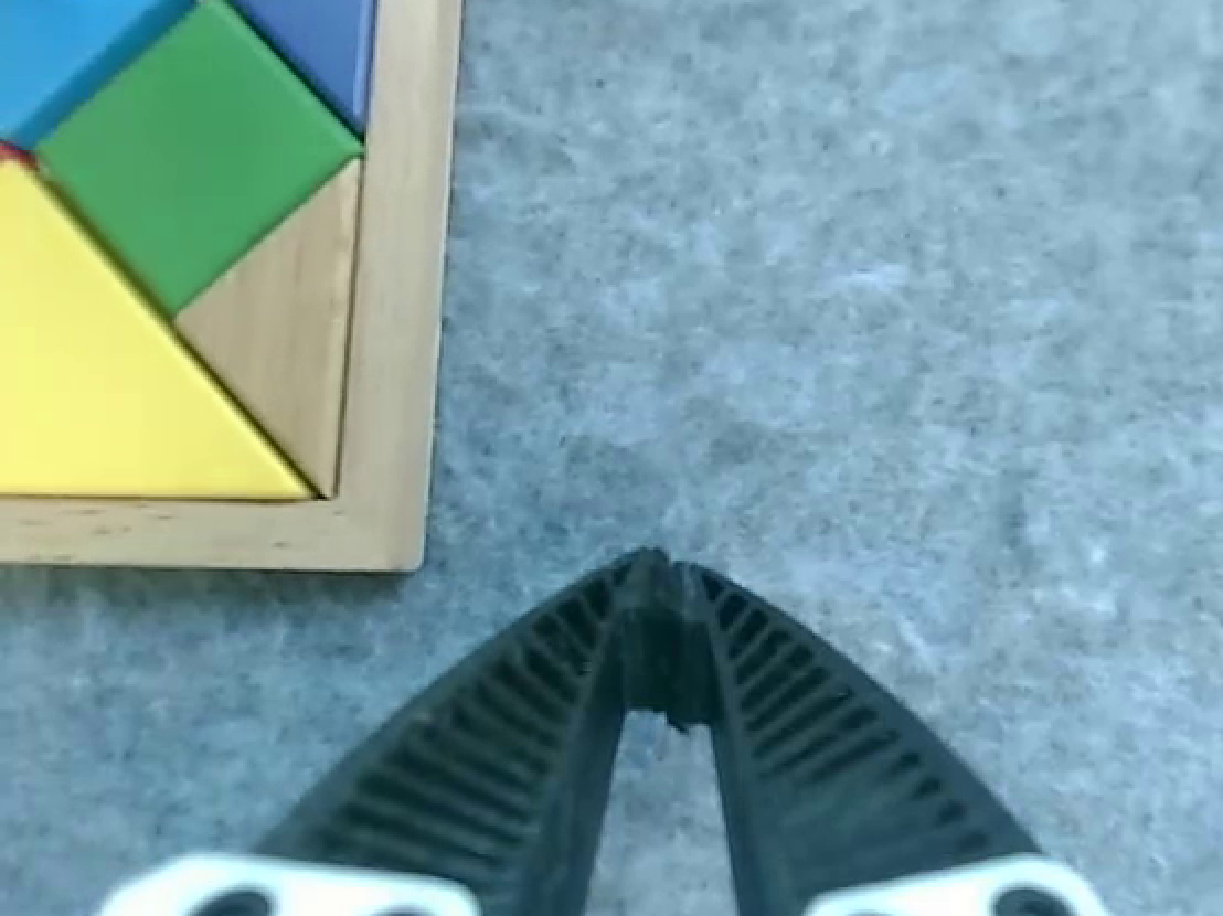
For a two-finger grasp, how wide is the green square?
3.5 cm.
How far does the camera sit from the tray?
14.2 cm.
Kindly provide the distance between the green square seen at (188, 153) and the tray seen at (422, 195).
3.3 cm.
